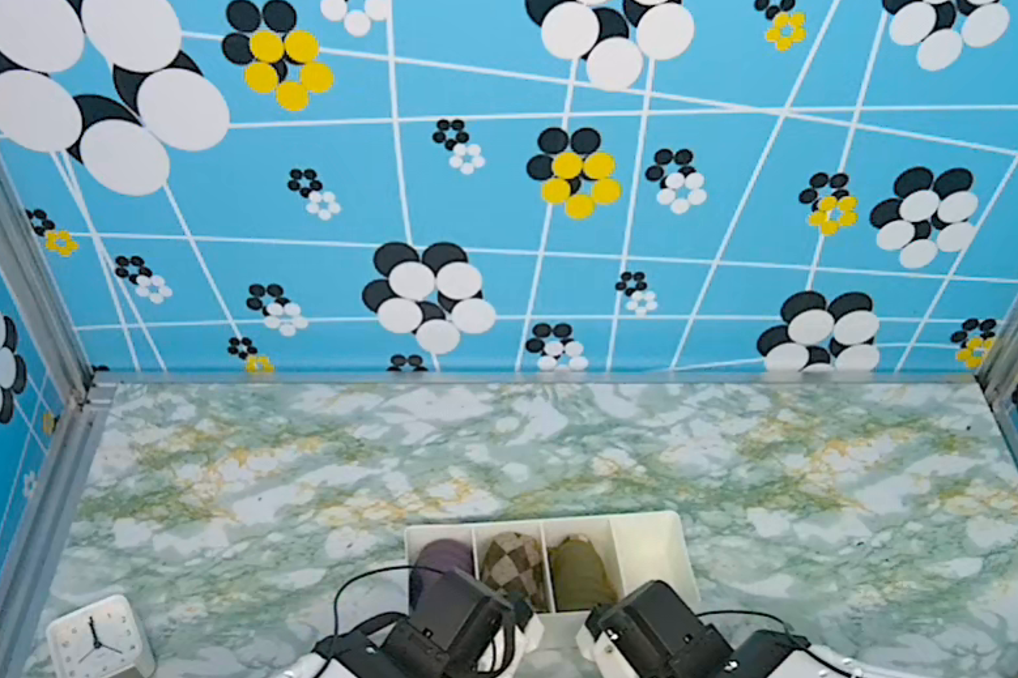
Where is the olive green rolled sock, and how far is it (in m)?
(579, 580), 0.973 m
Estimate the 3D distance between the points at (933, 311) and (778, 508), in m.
0.34
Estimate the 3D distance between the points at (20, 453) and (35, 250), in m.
0.24
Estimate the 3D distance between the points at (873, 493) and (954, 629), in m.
0.18
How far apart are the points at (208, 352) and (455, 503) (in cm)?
39.5
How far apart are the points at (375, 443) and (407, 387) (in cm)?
10.0
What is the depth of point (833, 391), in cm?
121.5
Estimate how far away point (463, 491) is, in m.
1.11
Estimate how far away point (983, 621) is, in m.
1.00
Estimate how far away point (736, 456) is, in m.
1.15
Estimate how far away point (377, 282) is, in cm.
116.7
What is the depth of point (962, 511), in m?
1.09
